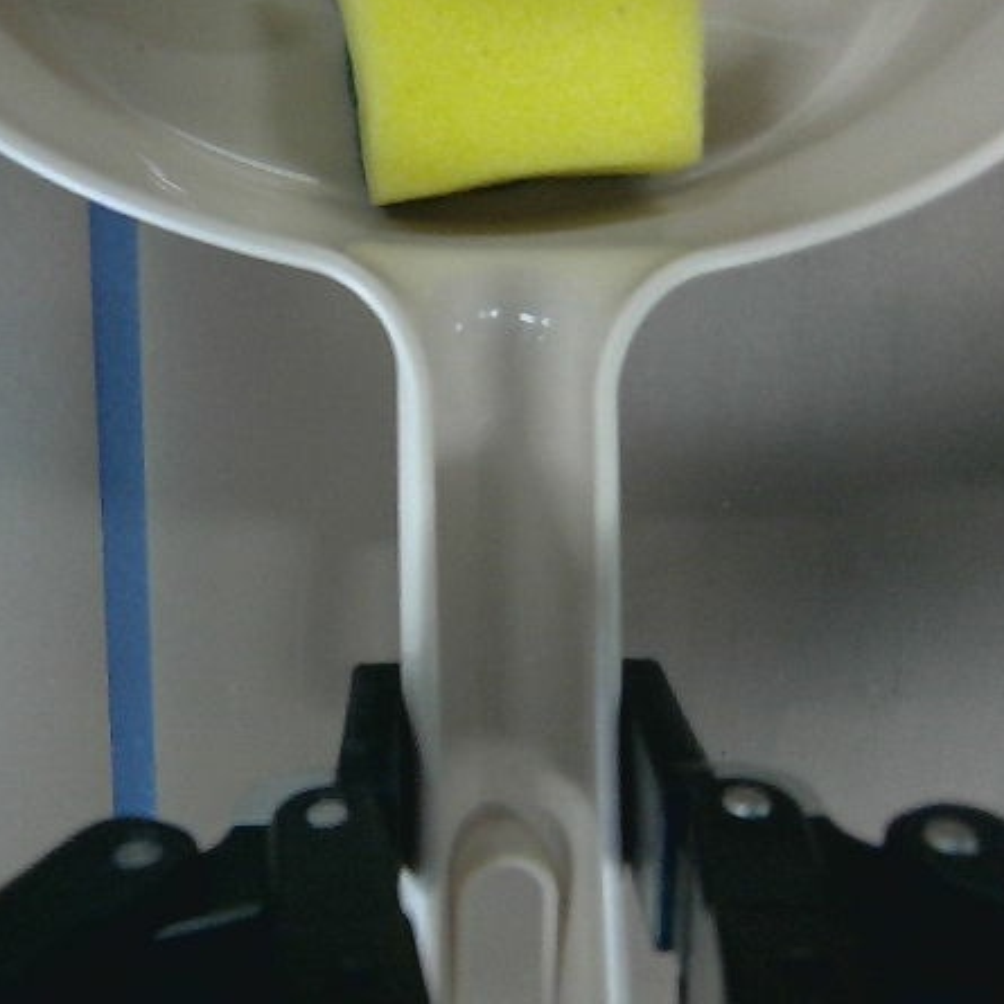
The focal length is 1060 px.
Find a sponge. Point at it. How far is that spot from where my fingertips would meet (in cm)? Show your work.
Where the fingertips would meet: at (510, 716), depth ≈ 15.9 cm
Sponge: at (517, 46), depth ≈ 17.2 cm
Ahead = object depth - fingertip depth = 17.2 - 15.9 = 1.3 cm
Right of the fingertips ≈ 0.2 cm
Down from the fingertips ≈ -10.6 cm
Total distance = √(ahead² + right² + down²) = √(1.3² + 0.2² + (-10.6)²) = 10.7 cm
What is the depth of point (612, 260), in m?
0.154
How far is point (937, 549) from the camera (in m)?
0.241
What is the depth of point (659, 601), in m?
0.242
